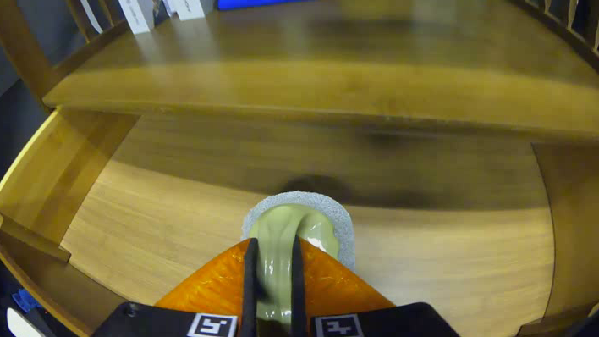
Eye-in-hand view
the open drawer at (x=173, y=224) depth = 22.1 cm.
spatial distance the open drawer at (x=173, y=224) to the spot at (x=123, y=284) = 8.1 cm.
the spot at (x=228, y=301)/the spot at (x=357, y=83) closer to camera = The spot at (x=228, y=301).
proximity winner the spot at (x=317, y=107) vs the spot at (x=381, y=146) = The spot at (x=317, y=107).
